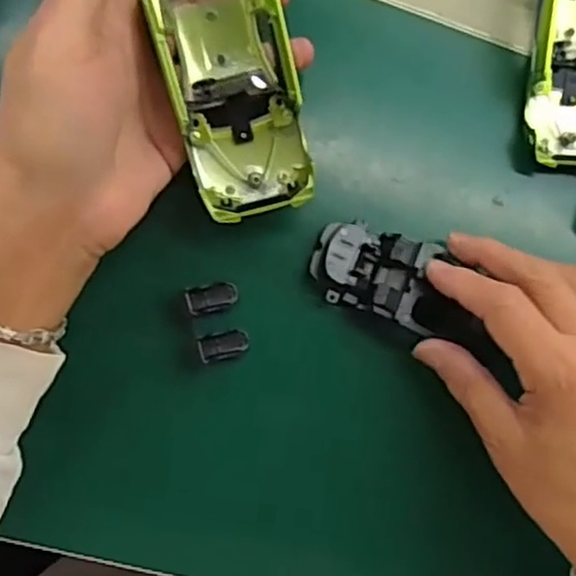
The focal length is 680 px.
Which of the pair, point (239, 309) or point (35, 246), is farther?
point (239, 309)

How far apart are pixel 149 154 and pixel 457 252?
0.148 metres

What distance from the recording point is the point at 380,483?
34.3cm

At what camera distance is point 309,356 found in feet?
1.119

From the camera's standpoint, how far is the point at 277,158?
1.051 feet

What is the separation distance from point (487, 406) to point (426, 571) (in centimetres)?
10.2

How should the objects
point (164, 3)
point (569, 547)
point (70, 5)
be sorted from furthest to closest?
point (164, 3) > point (569, 547) > point (70, 5)

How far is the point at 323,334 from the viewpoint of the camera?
338 mm

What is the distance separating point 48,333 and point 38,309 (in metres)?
0.011

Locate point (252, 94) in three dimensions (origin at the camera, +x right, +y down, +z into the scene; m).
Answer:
(-0.015, -0.085, 0.309)

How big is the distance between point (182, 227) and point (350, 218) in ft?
0.266

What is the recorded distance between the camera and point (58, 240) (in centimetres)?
26.9

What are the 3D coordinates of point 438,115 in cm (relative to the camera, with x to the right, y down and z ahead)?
(7.7, -8.8, 34.9)

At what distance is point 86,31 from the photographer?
9.99 inches

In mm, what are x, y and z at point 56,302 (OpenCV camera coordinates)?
(-94, 6, 286)

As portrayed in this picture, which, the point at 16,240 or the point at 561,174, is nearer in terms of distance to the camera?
the point at 16,240

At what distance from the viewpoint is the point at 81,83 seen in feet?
0.824

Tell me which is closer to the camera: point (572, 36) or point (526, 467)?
point (526, 467)

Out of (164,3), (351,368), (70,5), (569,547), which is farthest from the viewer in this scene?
(351,368)

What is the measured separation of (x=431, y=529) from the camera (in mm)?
336

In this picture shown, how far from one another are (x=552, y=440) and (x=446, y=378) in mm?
62

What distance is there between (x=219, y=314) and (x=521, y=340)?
0.141 metres

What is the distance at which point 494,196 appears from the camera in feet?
1.148
